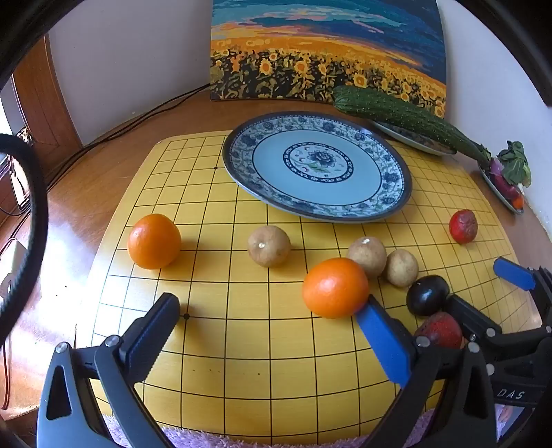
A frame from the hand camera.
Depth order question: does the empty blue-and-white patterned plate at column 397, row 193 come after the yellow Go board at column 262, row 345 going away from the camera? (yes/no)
Yes.
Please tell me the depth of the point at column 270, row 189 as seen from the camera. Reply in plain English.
The point at column 270, row 189 is at a depth of 15.4 cm.
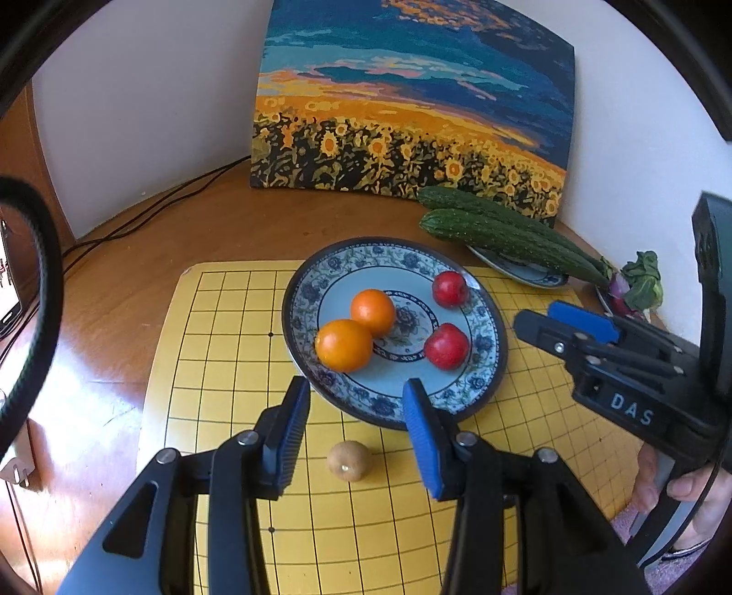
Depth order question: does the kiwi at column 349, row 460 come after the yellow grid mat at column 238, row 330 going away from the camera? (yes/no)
No.
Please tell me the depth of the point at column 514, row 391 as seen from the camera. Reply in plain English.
The point at column 514, row 391 is at a depth of 19.2 cm.
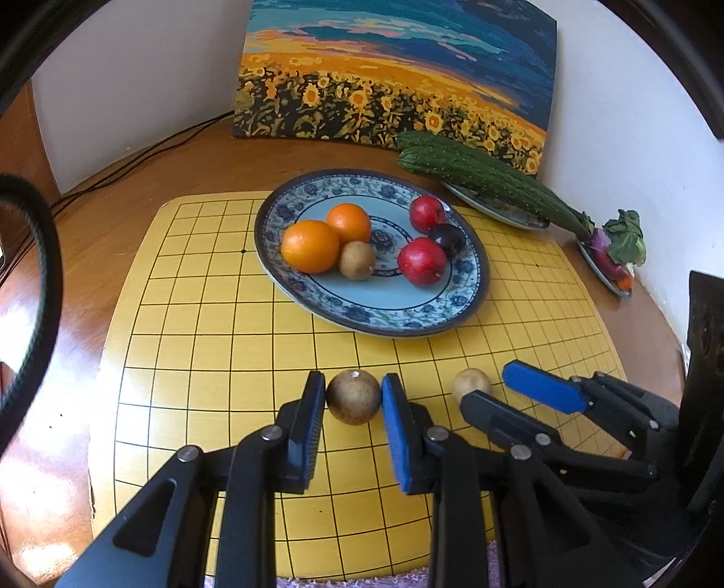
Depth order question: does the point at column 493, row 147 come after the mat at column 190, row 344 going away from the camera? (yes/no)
Yes.
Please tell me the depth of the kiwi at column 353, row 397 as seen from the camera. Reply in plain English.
The kiwi at column 353, row 397 is at a depth of 11.0 cm.
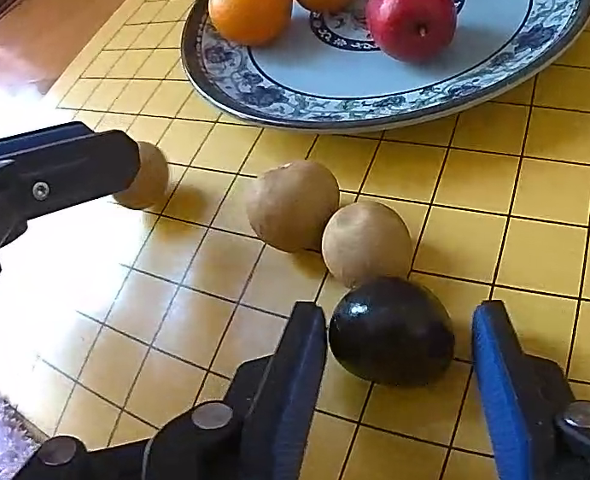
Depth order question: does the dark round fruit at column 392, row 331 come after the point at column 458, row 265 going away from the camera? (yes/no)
No.
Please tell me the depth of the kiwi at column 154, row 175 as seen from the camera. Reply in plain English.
The kiwi at column 154, row 175 is at a depth of 17.5 cm.
